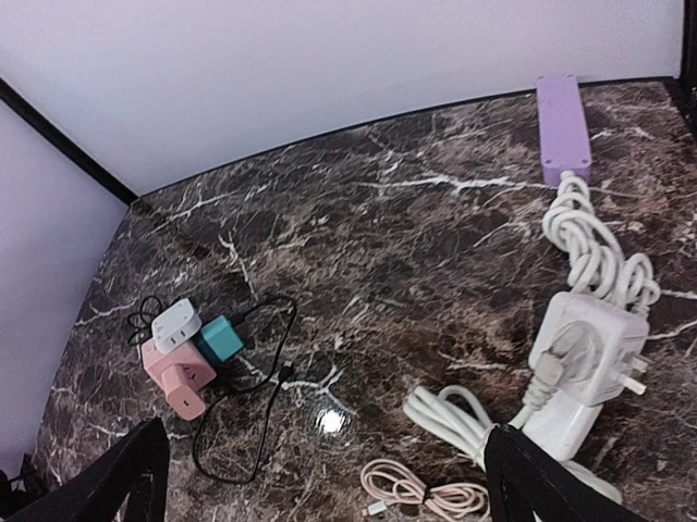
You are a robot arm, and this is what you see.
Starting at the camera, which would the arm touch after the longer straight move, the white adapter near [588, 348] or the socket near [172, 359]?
The socket.
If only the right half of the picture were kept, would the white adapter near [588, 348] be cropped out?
No.
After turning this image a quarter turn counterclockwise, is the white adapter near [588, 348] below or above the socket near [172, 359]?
Above.
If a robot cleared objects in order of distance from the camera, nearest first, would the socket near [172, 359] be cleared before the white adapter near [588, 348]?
No.
